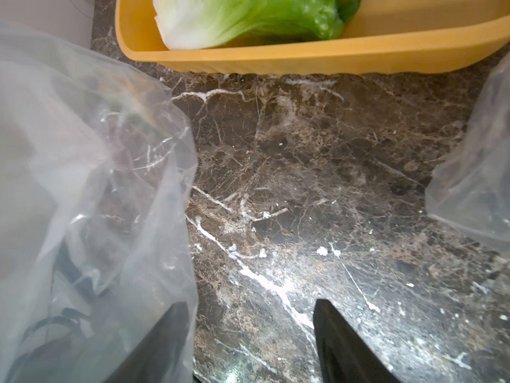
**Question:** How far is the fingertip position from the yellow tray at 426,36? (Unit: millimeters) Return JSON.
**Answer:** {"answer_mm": 147}

